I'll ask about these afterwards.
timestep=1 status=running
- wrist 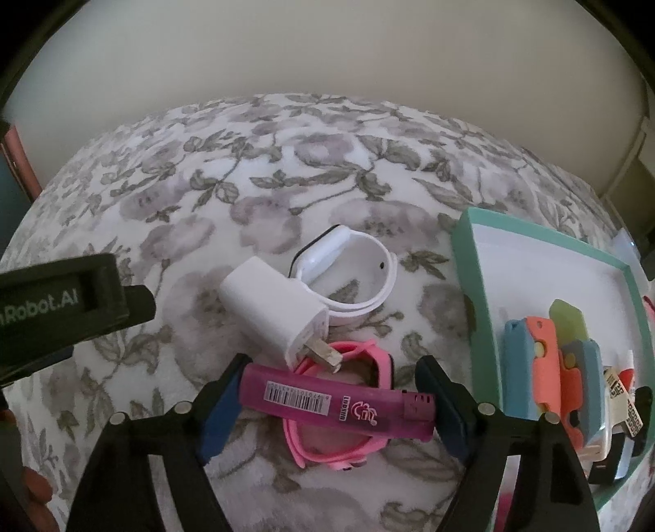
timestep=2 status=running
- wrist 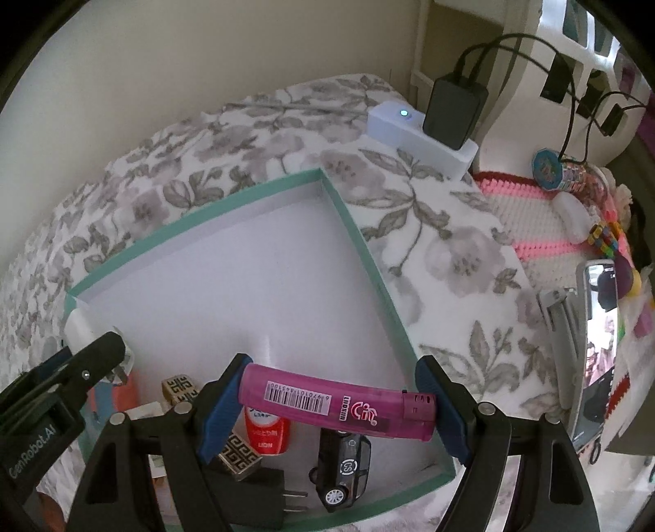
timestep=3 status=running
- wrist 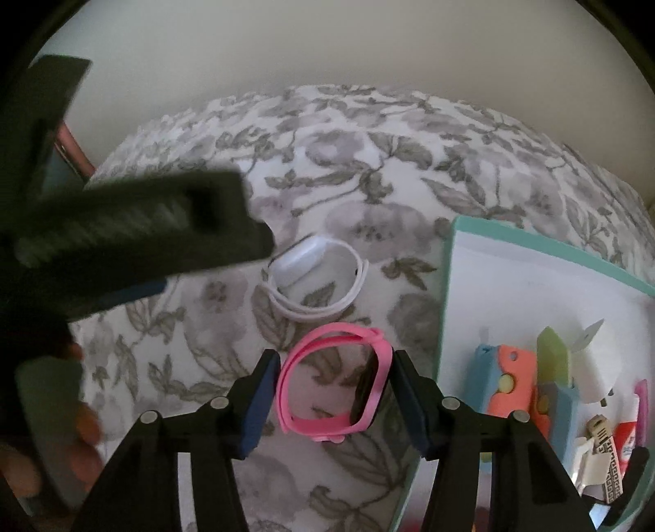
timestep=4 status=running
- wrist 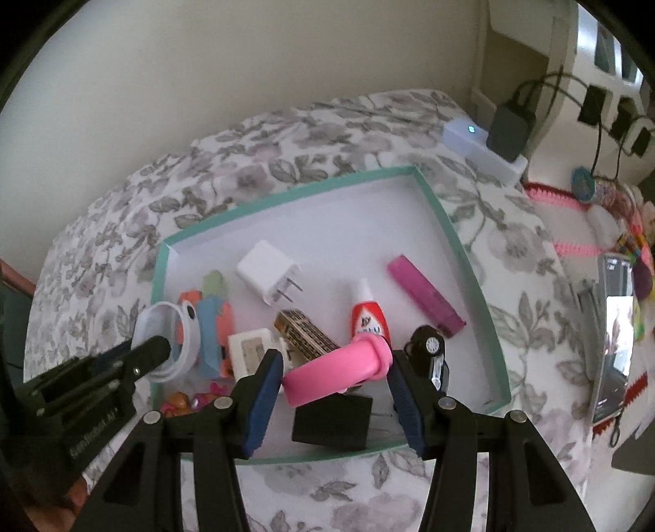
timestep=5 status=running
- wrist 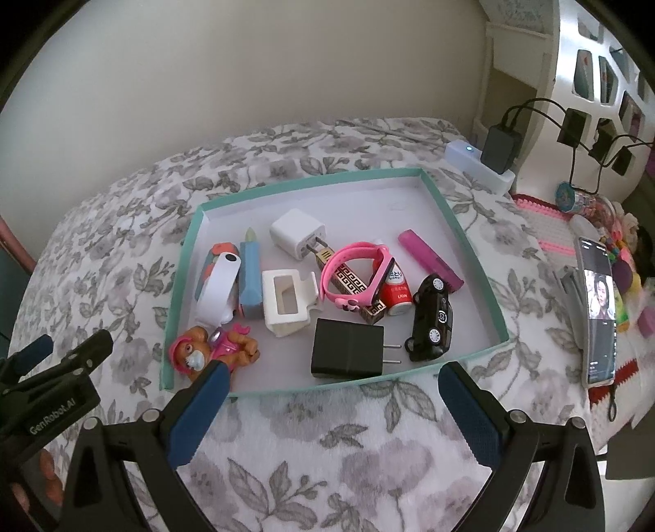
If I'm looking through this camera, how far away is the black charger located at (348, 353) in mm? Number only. 175
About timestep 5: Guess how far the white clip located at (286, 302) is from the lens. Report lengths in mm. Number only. 201
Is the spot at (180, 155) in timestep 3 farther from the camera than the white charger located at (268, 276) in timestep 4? yes
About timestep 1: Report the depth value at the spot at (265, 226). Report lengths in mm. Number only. 169
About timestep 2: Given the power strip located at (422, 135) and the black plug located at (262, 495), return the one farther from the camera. power strip
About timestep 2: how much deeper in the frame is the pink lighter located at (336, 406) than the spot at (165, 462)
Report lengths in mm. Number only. 43
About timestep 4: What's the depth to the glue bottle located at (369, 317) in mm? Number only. 180
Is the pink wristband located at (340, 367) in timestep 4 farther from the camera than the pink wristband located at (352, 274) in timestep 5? no
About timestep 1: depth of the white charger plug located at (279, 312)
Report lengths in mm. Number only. 94
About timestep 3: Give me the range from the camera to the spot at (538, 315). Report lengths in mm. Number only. 128
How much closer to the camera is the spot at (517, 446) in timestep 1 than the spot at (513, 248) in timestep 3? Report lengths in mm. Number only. 87
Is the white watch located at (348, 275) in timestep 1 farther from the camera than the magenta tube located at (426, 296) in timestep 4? no
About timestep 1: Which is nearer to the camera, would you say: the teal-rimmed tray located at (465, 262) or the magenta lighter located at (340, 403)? magenta lighter
